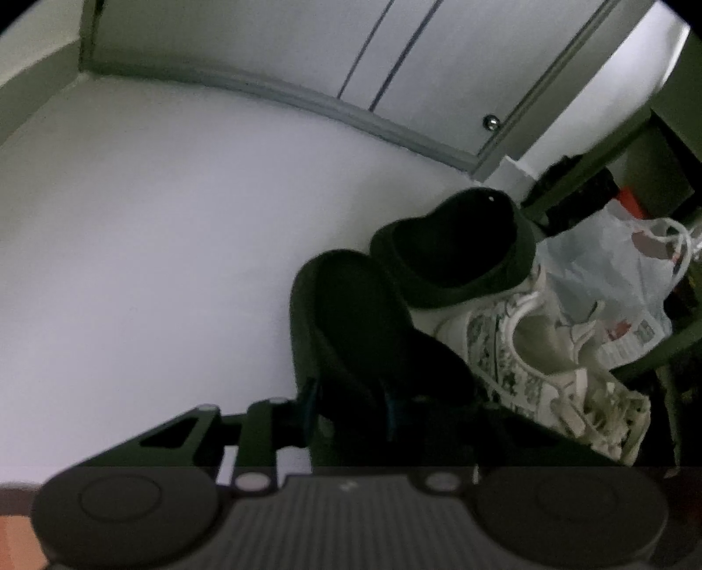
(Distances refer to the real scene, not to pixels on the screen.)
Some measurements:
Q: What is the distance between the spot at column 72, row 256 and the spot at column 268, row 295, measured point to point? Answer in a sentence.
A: Going straight from the spot at column 72, row 256 to the spot at column 268, row 295 covers 173 mm.
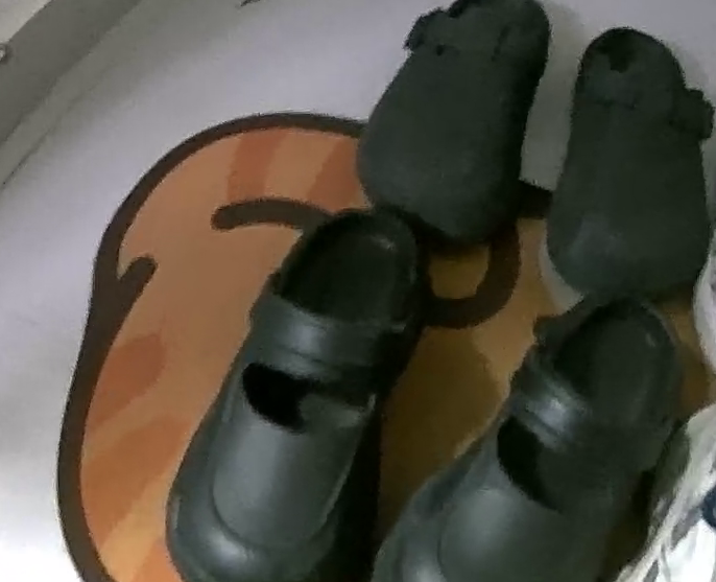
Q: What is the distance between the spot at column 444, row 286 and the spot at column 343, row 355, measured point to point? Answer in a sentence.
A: Going straight from the spot at column 444, row 286 to the spot at column 343, row 355 covers 160 mm.
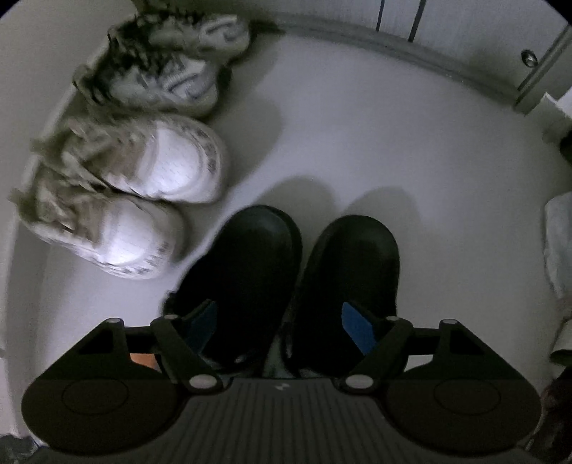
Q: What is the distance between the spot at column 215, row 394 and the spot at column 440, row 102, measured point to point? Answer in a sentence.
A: Going straight from the spot at column 215, row 394 to the spot at column 440, row 102 covers 324 mm.
